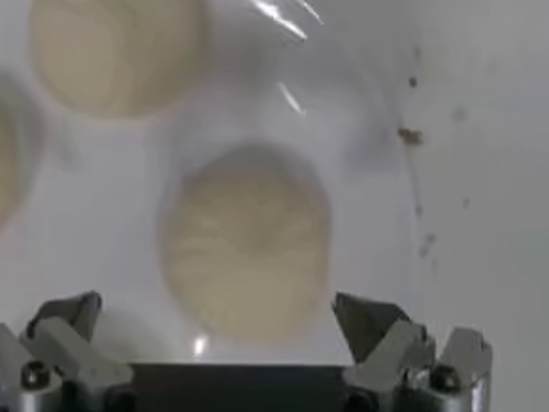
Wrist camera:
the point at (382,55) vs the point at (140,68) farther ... point at (382,55)
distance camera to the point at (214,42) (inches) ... 11.2
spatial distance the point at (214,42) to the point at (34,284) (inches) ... 5.5
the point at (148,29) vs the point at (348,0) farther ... point at (348,0)
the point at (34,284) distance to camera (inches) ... 11.0
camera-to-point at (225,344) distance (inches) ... 11.9
